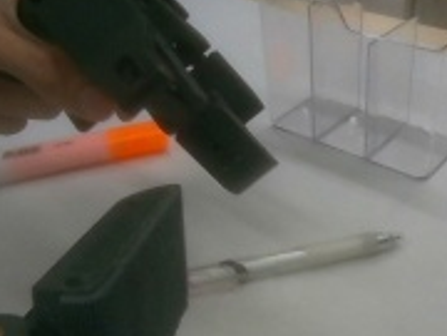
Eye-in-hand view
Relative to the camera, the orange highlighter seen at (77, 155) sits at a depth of 371 millimetres.
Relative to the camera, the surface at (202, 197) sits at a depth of 333 millimetres.
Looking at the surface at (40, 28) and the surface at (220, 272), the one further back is the surface at (220, 272).
